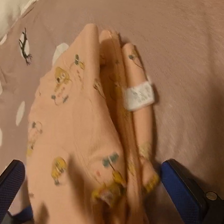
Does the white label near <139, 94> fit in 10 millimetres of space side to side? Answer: no
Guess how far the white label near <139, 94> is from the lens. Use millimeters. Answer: 124 millimetres
